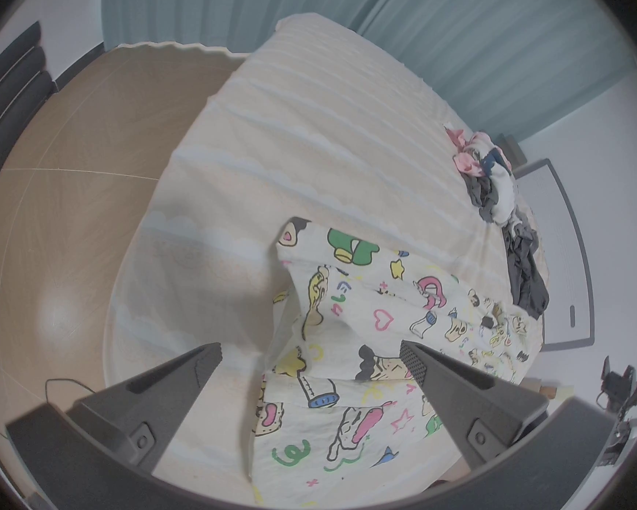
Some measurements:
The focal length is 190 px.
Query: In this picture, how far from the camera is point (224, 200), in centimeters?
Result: approx. 14.3 centimeters
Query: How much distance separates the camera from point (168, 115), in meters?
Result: approx. 0.526 meters
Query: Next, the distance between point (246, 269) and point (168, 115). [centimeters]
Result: approx. 89.1 centimeters
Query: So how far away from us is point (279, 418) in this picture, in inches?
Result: approx. 3.6 inches
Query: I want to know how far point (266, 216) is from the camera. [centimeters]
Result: approx. 15.5 centimeters
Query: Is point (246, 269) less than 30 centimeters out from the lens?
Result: yes
